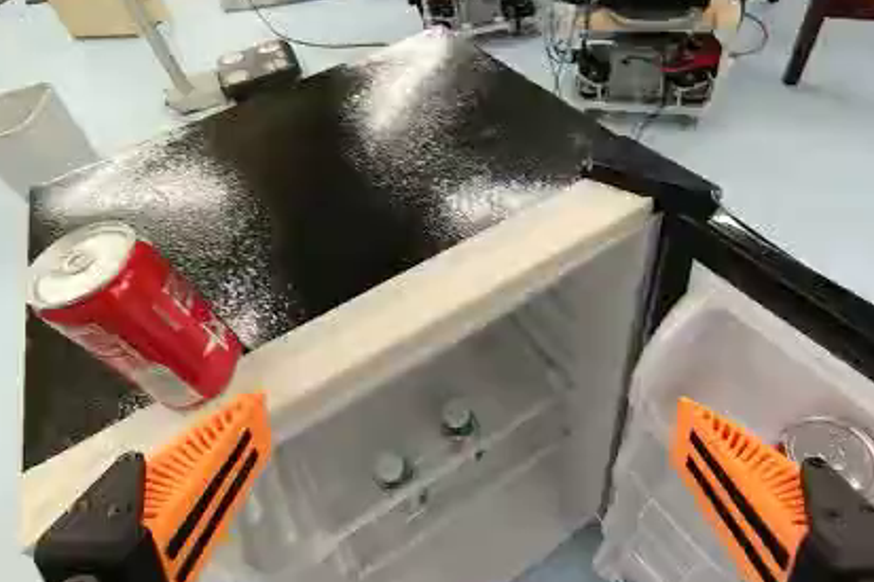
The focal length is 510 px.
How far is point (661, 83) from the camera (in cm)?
165.6
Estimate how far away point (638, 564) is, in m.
0.672
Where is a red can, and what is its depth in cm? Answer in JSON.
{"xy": [102, 284], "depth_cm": 22.8}
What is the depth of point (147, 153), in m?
0.498
